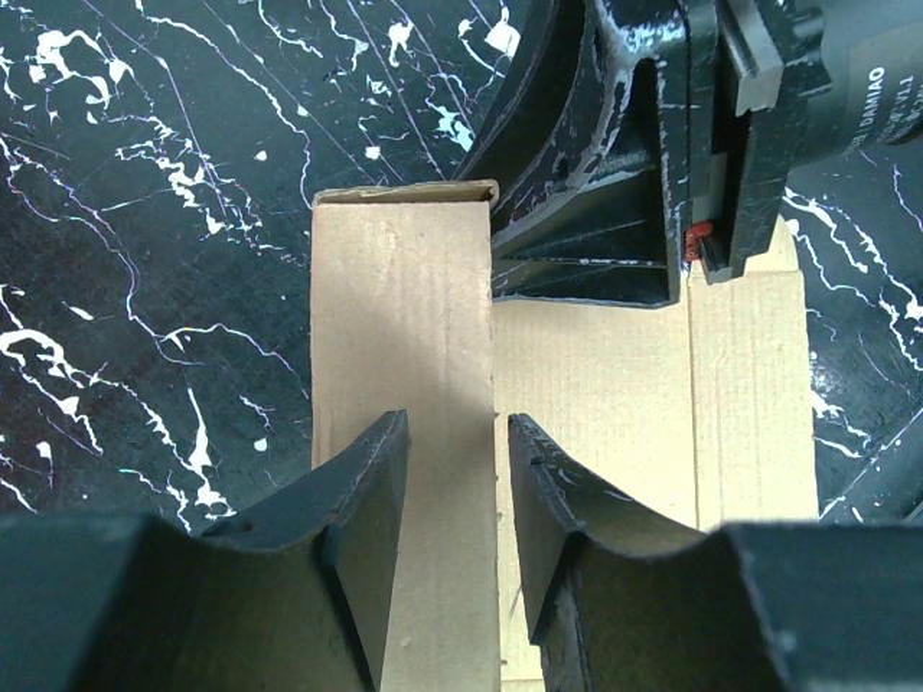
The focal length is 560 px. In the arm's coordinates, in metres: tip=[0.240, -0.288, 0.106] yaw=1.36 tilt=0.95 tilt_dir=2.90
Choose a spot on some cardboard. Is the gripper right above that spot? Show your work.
Cardboard: pixel (401, 339)
Spot straight below the gripper: (455, 423)
Offset right in the image ≈ -0.015 m
Offset up in the image ≈ 0.023 m
Image right, in the arm's axes = (cos(yaw), sin(yaw)) = (cos(1.36), sin(1.36)) = (0.209, 0.978)
Image up, in the arm's axes = (-sin(yaw), cos(yaw)) = (-0.978, 0.209)
Move = offset right * image right + offset up * image up = -0.015 * (0.209, 0.978) + 0.023 * (-0.978, 0.209) = (-0.026, -0.010) m
New position = tip + move = (0.240, -0.288) + (-0.026, -0.010) = (0.214, -0.298) m
Distance to move = sqrt((-0.026)^2 + (-0.010)^2) = 0.028 m
Lined up (within 0.02 m)? 0.028 >= 0.02, so no
